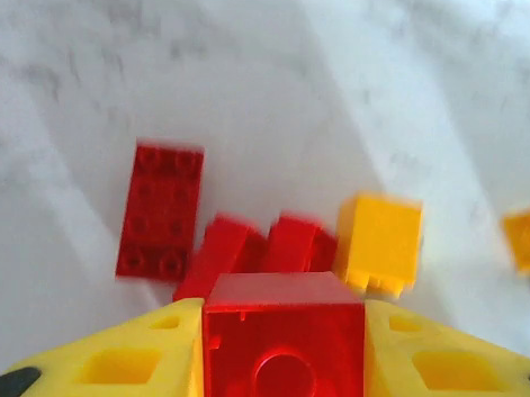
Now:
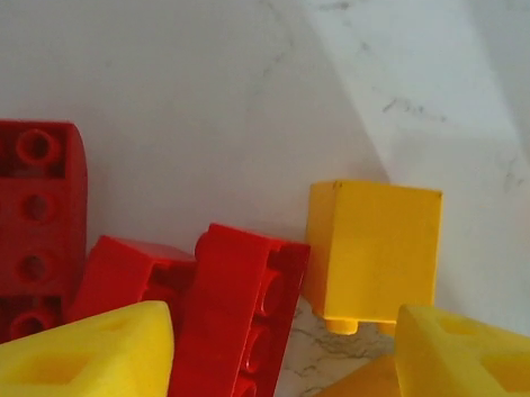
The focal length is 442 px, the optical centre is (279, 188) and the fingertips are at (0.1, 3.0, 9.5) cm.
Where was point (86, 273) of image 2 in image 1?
[206, 235]
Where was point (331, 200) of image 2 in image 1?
[352, 209]
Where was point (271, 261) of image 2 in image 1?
[314, 242]
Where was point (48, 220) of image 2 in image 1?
[187, 204]
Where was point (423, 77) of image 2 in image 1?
[417, 140]
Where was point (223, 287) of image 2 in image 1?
[286, 250]
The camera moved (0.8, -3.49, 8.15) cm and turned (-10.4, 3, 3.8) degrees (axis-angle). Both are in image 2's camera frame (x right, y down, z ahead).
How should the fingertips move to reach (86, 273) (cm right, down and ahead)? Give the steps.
Same point in image 1: (206, 235)
Lens distortion: small
Without the rotation = (206, 235) rotated by (10.4, -3, -3.8) degrees = (183, 160)
Disparity in y = 160 - 273 = -113 px
Pixels from centre = 160 - 188 = -28 px
Depth = (focal length * move down - pixels from centre * move ahead) / disparity = (442 * (-3.49) - (-28) * 8.15) / (-113) = (-1542.58 - (-228.2)) / (-113) = -1314.38 / (-113) = 11.6 cm
Right of the camera = (x - centre x) * depth / focal length = (86 - 279) * 11.6 / 442 = -5.1 cm
Down from the camera = (y - centre y) * depth / focal length = (273 - 188) * 11.6 / 442 = 2.2 cm
Offset = (right, down, depth) - fingertips = (-5.1, 2.2, 11.6) - (0.1, 3.0, 9.5) = (-5.2, -0.8, 2.1) cm
Is that point where the fingertips would close? no
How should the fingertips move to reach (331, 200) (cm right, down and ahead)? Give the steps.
Same point in image 1: (352, 209)
Lens distortion: small
Without the rotation = (352, 209) rotated by (10.4, -3, -3.8) degrees = (327, 124)
Disparity in y = 124 - 200 = -76 px
Pixels from centre = 124 - 188 = -64 px
Depth = (focal length * move down - pixels from centre * move ahead) / disparity = (442 * (-3.49) - (-64) * 8.15) / (-76) = (-1542.58 - (-521.6)) / (-76) = -1020.98 / (-76) = 13.4 cm
Right of the camera = (x - centre x) * depth / focal length = (331 - 279) * 13.4 / 442 = 1.6 cm
Down from the camera = (y - centre y) * depth / focal length = (200 - 188) * 13.4 / 442 = 0.4 cm
Offset = (right, down, depth) - fingertips = (1.6, 0.4, 13.4) - (0.1, 3.0, 9.5) = (1.5, -2.6, 3.9) cm
Is that point where the fingertips would close? no
